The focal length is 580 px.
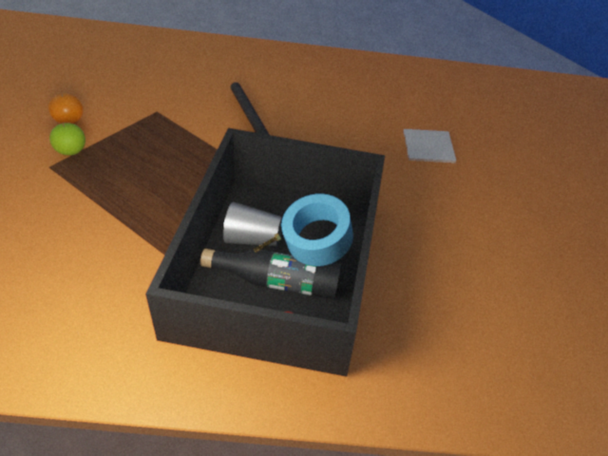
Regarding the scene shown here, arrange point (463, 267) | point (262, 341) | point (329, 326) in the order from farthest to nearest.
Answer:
1. point (463, 267)
2. point (262, 341)
3. point (329, 326)

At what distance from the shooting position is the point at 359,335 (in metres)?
0.934

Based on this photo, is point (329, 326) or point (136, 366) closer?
point (329, 326)

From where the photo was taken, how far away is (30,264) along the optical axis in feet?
3.293

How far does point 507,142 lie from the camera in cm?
132.0

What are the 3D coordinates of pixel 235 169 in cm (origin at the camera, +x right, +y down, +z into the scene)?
(-13.5, -11.5, 115.1)

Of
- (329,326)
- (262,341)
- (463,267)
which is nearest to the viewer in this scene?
(329,326)

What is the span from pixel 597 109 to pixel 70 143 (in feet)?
4.094

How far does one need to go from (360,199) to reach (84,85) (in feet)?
2.354

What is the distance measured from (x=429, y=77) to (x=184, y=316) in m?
0.973

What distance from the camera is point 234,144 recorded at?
110.6cm

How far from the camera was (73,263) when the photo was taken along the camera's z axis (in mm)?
1009

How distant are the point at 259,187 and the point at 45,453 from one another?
32.73 inches

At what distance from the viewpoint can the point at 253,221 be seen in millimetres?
1002

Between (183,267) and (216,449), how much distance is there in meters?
0.672

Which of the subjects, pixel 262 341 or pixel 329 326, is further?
pixel 262 341

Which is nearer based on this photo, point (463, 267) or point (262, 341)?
point (262, 341)

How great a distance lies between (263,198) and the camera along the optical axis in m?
1.138

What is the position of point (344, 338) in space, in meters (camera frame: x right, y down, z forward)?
(0.057, 0.155, 0.807)

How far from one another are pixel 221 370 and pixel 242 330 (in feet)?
0.281

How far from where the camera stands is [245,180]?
116.5 cm

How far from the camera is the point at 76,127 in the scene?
3.857 feet

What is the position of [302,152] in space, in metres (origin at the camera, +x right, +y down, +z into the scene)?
(-0.002, -0.142, 1.085)
